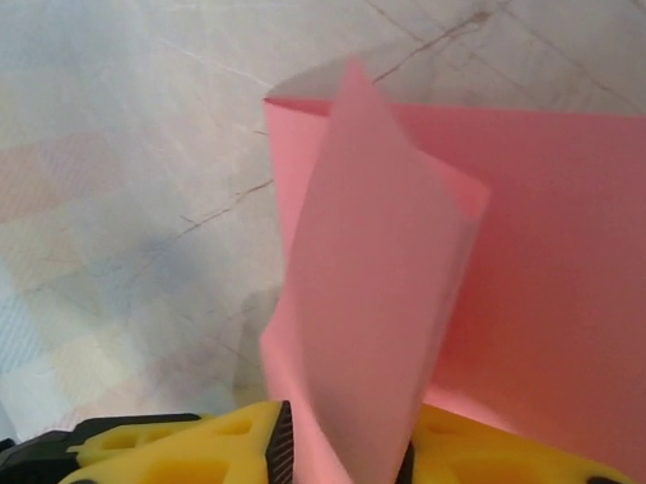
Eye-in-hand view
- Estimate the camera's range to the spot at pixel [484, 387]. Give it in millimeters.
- 93mm
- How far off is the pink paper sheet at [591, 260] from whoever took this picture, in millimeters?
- 72mm
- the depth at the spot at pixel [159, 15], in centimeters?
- 11.7cm
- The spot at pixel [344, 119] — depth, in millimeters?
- 92mm
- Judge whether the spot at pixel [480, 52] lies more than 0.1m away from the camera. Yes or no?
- No
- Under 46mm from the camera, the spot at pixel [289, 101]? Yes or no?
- No
